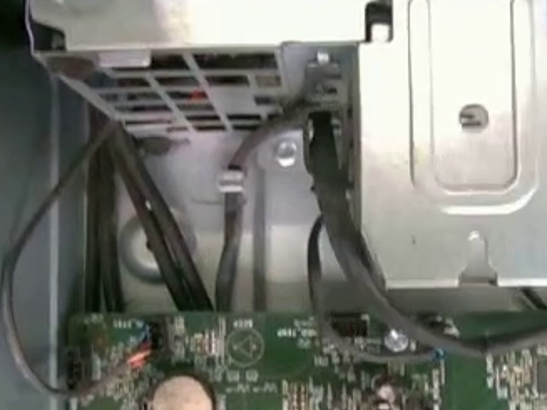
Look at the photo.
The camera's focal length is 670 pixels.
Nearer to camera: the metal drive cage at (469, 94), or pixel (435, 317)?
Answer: The metal drive cage at (469, 94).
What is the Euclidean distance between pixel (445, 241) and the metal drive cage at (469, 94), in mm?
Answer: 32 millimetres.
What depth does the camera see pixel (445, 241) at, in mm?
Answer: 138 millimetres.
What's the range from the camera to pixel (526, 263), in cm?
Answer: 13.7 centimetres.
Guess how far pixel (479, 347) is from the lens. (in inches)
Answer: 7.8 inches.
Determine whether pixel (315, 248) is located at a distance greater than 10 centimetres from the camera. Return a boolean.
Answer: True
